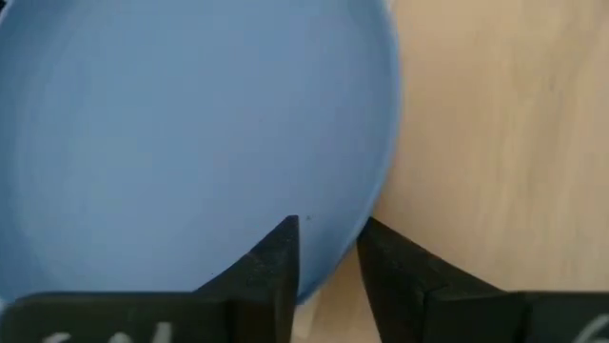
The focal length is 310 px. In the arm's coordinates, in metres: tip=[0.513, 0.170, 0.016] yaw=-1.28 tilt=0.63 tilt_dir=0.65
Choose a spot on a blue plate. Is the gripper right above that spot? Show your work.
Blue plate: at (200, 112)
Spot straight below the gripper: (339, 227)
Gap right in the image ≈ -0.068 m
Gap up in the image ≈ 0.057 m
Image right, in the arm's axes = (cos(yaw), sin(yaw)) = (cos(-1.28), sin(-1.28)) = (0.287, -0.958)
Image up, in the arm's axes = (-sin(yaw), cos(yaw)) = (0.958, 0.287)
Move = gap right · image right + gap up · image up = -0.068 · (0.287, -0.958) + 0.057 · (0.958, 0.287) = (0.035, 0.082) m
New position = tip + move = (0.513, 0.170) + (0.035, 0.082) = (0.548, 0.252) m
Length of the move = √(0.035² + 0.082²) = 0.089 m
Lined up (within 0.02 m)? 0.089 ≥ 0.02, so no
